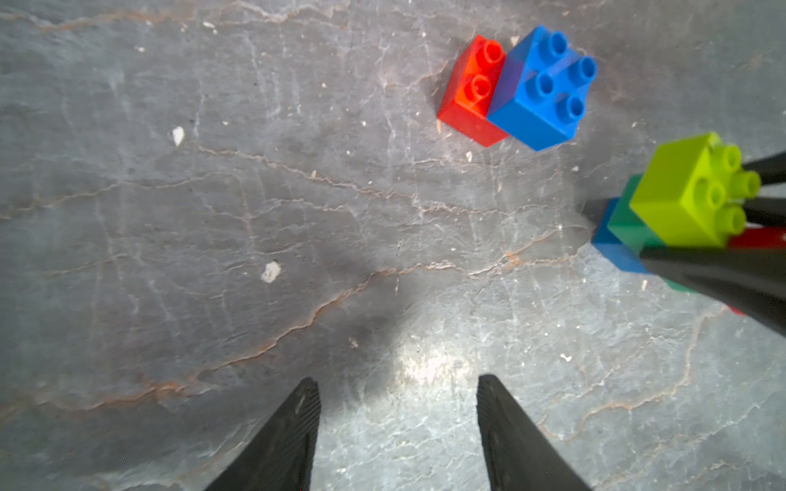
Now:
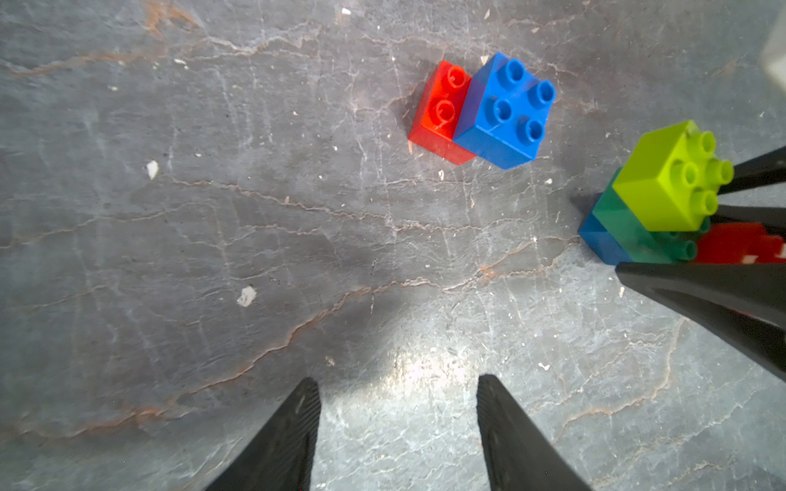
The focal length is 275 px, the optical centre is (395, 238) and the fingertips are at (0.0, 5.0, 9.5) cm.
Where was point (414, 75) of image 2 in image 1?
[444, 53]
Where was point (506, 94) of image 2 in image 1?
[547, 68]
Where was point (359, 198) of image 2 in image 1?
[386, 176]
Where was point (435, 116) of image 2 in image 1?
[470, 92]
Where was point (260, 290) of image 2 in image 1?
[285, 266]
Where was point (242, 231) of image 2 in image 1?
[267, 204]
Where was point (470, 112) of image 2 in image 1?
[507, 88]
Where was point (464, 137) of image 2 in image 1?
[498, 114]
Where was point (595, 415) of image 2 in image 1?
[615, 409]
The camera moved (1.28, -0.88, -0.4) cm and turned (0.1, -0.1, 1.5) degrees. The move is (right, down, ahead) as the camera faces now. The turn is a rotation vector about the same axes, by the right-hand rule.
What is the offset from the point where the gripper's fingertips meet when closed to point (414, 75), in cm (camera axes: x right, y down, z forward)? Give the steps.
Same point in image 1: (444, 53)
Lens distortion: small
Corrected for the turn = (444, 53) rotated by (-0.1, 0.1, -1.5) degrees = (440, 52)
Disparity in x = 440 - 414 = 26 px
Pixels from centre = 440 - 395 = 45 px
Depth = (focal length × move right - pixels from centre × move ahead) / disparity = (275 × 1.28 - 45 × (-0.4)) / 26 = (352 - (-18)) / 26 = 370 / 26 = 14.2 cm
Right of the camera ≈ 1.0 cm
Down from the camera ≈ -7.9 cm
From the fingertips = (right, down, depth) - fingertips = (1.0, -7.9, 14.2) - (0.0, 5.0, 9.5) = (1.0, -12.9, 4.7) cm
Between the fingers? no
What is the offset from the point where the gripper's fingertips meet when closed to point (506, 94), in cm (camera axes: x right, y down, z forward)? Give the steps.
Same point in image 1: (547, 68)
Lens distortion: small
Corrected for the turn = (547, 68) rotated by (-0.1, 0.1, -1.5) degrees = (543, 65)
Disparity in x = 543 - 506 = 37 px
Pixels from centre = 543 - 395 = 148 px
Depth = (focal length × move right - pixels from centre × move ahead) / disparity = (275 × 1.28 - 148 × (-0.4)) / 37 = (352 - (-59.2)) / 37 = 411.2 / 37 = 11.1 cm
Right of the camera ≈ 4.5 cm
Down from the camera ≈ -5.5 cm
From the fingertips = (right, down, depth) - fingertips = (4.5, -5.5, 11.1) - (0.0, 5.0, 9.5) = (4.5, -10.5, 1.6) cm
Between the fingers? no
